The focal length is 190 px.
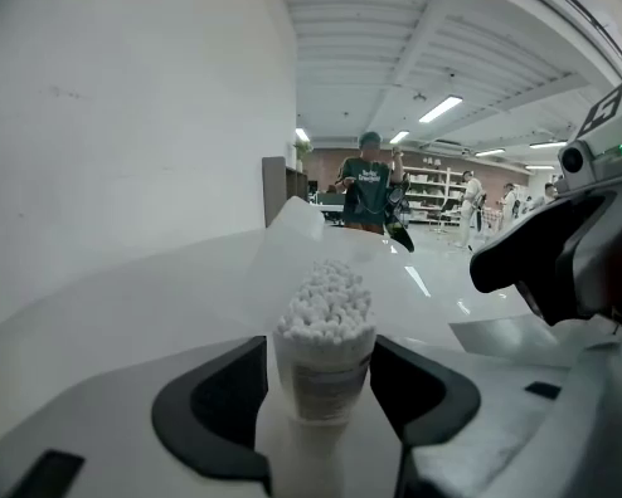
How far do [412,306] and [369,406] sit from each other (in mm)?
129

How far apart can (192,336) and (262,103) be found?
47.51 inches

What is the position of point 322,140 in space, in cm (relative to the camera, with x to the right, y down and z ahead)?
(27.3, -269.7, 428.8)

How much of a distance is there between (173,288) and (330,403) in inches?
10.34

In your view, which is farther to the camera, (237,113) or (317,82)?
(317,82)

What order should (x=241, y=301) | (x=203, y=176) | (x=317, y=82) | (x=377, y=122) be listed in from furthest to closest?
(x=377, y=122), (x=317, y=82), (x=203, y=176), (x=241, y=301)

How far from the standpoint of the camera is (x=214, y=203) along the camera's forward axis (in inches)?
24.52

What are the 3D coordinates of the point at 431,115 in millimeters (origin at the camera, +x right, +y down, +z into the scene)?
(2051, -2327, 2495)

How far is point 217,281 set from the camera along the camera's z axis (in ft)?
0.861

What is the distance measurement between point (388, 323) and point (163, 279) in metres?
0.323

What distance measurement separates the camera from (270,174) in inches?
40.37

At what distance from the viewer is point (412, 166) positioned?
4.144 m

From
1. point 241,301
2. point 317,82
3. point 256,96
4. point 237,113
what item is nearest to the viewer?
point 241,301

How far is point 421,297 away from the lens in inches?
8.09

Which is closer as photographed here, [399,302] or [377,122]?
[399,302]

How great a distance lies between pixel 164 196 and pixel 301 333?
1.708 ft

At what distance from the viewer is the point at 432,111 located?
2.354 m

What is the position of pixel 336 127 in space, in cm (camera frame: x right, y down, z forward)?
(60.0, -296.0, 410.2)

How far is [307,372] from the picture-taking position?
0.068 m

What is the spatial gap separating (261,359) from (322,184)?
4.802 m

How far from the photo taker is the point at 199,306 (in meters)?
0.202

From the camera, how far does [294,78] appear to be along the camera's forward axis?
60.46 inches
